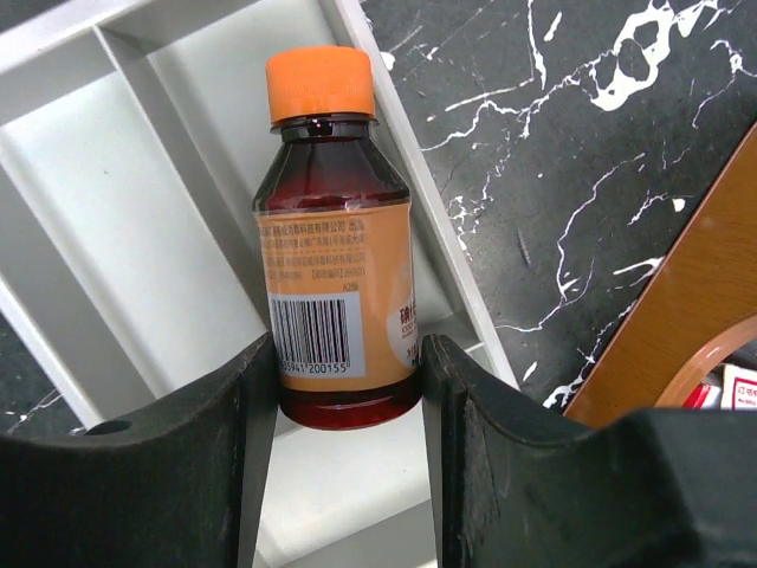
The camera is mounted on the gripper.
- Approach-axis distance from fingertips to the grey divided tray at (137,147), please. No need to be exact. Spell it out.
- Seven centimetres
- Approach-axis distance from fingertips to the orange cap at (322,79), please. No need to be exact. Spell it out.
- Three centimetres
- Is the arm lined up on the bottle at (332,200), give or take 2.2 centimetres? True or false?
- False
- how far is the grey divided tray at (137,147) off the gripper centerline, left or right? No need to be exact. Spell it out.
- Left: eight centimetres
